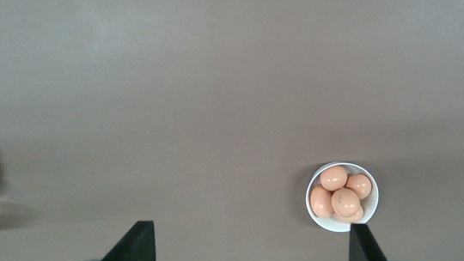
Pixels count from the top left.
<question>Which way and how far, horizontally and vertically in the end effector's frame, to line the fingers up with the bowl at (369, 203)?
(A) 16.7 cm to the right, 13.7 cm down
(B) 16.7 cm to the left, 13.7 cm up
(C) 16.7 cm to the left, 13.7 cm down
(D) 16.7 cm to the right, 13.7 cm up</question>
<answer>A</answer>
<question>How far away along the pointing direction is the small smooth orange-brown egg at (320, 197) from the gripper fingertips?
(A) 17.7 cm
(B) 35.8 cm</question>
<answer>B</answer>
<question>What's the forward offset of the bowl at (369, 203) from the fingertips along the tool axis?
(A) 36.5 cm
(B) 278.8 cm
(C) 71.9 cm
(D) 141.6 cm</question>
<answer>A</answer>
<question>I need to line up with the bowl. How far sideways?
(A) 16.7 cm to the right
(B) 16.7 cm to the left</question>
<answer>A</answer>
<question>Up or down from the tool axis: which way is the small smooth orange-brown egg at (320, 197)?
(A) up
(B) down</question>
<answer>B</answer>
